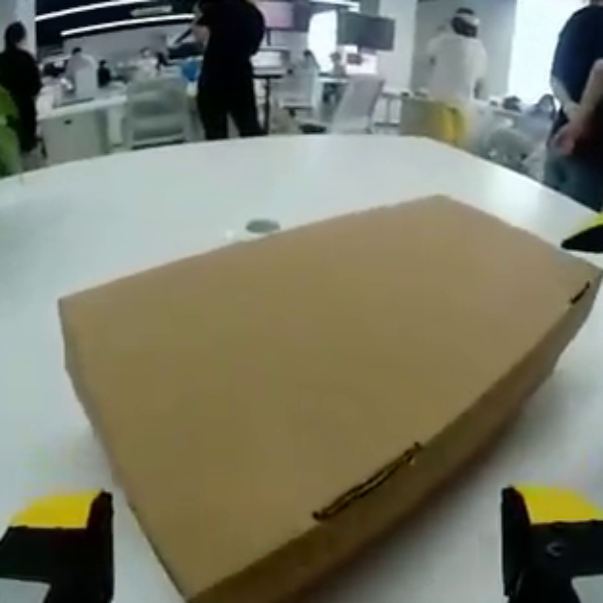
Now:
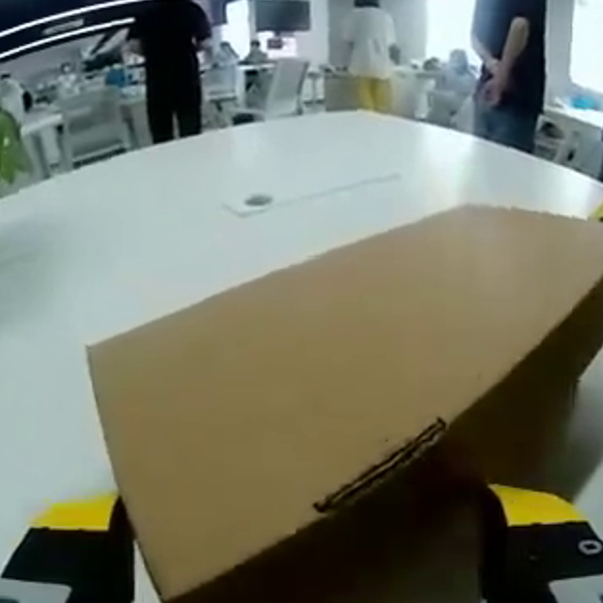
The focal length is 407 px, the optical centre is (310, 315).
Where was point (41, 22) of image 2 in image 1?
[128, 2]
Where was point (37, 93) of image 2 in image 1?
[115, 71]
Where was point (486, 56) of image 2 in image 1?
[565, 98]
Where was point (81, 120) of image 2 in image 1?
[148, 105]
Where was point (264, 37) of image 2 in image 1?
[345, 51]
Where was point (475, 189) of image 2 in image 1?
hidden
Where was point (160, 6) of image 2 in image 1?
[238, 2]
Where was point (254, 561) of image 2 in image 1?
on the gripper
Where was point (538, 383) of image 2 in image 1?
moved
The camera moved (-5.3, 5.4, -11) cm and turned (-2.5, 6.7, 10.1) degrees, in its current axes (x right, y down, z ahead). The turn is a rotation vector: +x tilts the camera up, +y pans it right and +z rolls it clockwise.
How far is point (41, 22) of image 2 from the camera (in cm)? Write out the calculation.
Same point in image 1: (128, 2)
Lens distortion: too large to triangulate
Estimated depth ≈ 382.8 cm
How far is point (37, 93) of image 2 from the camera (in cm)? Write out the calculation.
Same point in image 1: (115, 71)
Lens distortion: too large to triangulate
Estimated depth ≈ 427.5 cm
